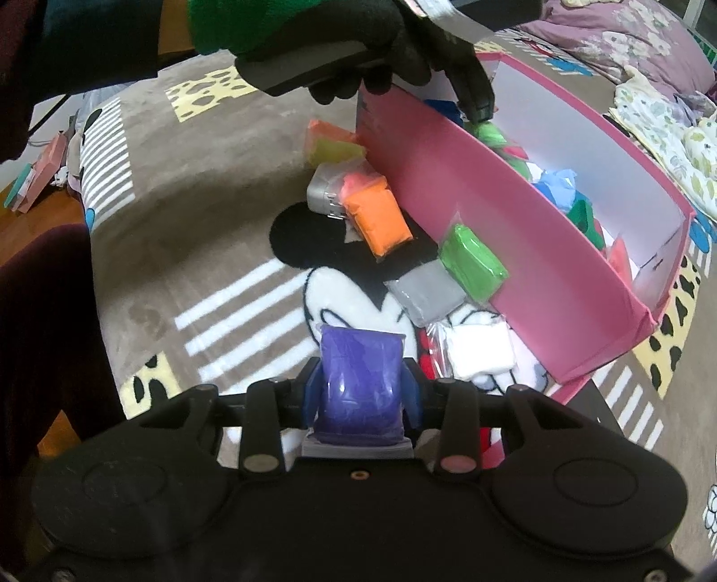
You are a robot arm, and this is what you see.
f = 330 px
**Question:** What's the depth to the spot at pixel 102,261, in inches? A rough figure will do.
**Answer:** 10

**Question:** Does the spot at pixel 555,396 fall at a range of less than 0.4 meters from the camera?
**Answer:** Yes.

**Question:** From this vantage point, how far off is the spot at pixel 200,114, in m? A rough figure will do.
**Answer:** 0.35

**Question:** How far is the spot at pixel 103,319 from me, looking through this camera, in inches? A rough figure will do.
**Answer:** 9

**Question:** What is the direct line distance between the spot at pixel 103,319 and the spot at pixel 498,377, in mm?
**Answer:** 322

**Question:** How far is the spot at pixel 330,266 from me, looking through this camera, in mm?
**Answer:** 254

